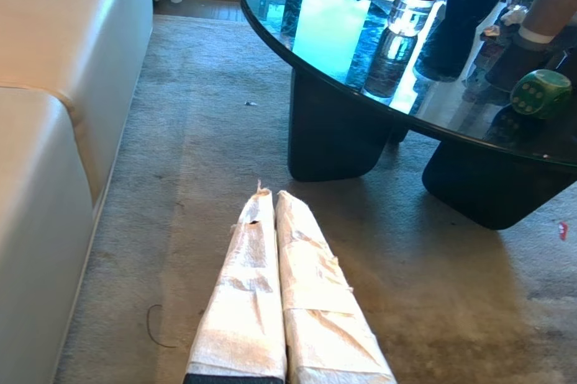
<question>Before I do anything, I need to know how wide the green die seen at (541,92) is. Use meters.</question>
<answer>0.067 m</answer>
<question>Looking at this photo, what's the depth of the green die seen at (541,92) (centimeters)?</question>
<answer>52.8 cm</answer>
